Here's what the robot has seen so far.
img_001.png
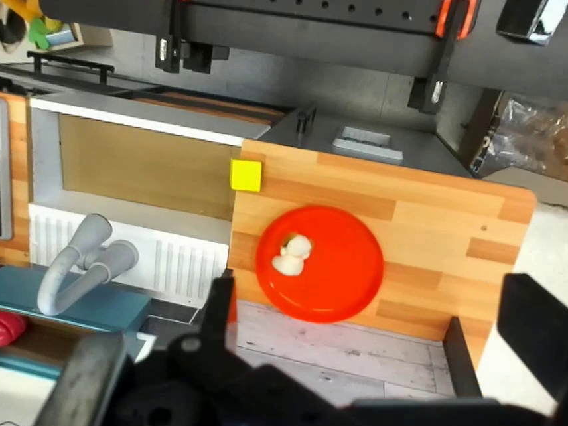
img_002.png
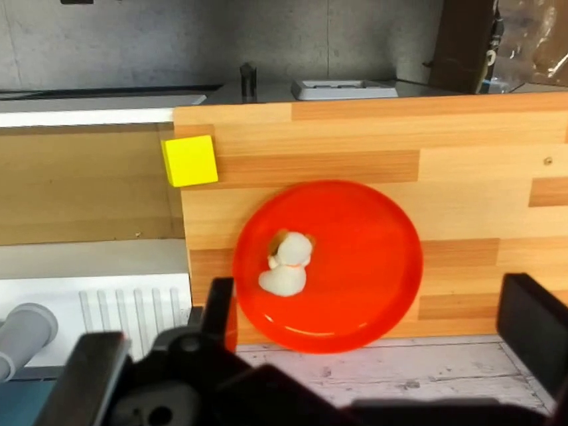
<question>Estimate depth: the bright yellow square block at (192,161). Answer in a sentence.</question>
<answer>The depth of the bright yellow square block at (192,161) is 42.4 cm.</answer>
